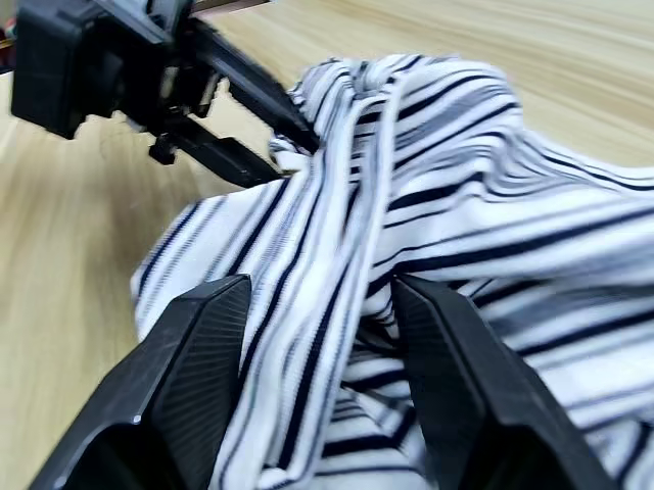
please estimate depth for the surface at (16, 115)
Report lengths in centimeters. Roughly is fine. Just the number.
10
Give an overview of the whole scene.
A bunched-up striped cloth, white with dark and grey lines, lies on a light wood-grain surface. Two black gripper fingers reach in from the bottom edge, and another black gripper-like device pinches the cloth at the upper left.
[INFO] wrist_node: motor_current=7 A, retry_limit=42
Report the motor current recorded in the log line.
The recorded motor current is 7 A.
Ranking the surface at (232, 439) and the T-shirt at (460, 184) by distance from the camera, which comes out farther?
T-shirt at (460, 184)
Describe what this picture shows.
A close-up from a gripper's camera shows crumpled white fabric with dark and grey stripes on a light wood-look surface, with black gripper jaws around it.
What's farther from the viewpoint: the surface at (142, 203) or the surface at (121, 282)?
surface at (142, 203)
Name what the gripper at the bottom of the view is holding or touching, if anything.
Striped fabric
